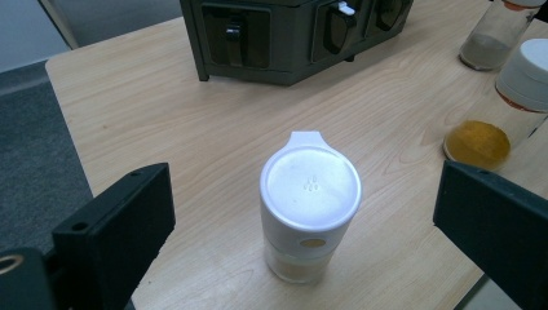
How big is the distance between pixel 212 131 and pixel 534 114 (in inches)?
16.24

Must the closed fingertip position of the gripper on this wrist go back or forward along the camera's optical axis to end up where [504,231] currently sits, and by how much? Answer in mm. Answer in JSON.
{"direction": "back", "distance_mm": 40}

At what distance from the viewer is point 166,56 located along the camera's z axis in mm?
565

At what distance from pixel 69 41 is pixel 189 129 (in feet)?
5.07

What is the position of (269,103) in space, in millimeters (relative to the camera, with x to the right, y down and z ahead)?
(-8, -88, 480)

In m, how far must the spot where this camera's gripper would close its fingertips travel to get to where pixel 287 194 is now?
0.10

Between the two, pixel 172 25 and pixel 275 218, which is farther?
pixel 172 25

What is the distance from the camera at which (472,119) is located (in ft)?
1.21

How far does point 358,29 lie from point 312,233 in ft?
1.42

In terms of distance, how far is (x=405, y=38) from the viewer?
61.3 centimetres

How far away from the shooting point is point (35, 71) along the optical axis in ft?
4.84

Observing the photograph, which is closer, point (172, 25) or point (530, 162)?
point (530, 162)

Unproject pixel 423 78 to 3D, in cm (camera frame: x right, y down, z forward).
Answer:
(28.1, -14.7, 52.8)

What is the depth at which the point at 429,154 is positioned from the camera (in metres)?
0.42

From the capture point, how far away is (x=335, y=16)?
0.43 m

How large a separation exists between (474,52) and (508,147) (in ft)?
0.89

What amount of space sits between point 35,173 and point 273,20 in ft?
4.20

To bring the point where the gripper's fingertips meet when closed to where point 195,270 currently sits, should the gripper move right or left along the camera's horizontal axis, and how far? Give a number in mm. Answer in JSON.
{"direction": "left", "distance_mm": 99}

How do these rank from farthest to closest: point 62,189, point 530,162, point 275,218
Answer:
point 62,189
point 530,162
point 275,218

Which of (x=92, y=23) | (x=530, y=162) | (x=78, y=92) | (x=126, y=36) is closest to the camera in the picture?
(x=530, y=162)

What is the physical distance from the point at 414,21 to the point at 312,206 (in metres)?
0.65

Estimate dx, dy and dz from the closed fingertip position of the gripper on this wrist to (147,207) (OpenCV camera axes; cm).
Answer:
(-4.5, 0.7, -3.5)

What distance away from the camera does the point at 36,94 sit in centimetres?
145.4

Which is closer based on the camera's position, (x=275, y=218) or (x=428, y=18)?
(x=275, y=218)

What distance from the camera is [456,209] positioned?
0.09 m

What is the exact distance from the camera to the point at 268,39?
43.2 cm

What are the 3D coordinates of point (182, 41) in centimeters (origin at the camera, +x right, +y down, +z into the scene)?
(-19.5, -24.3, 59.8)
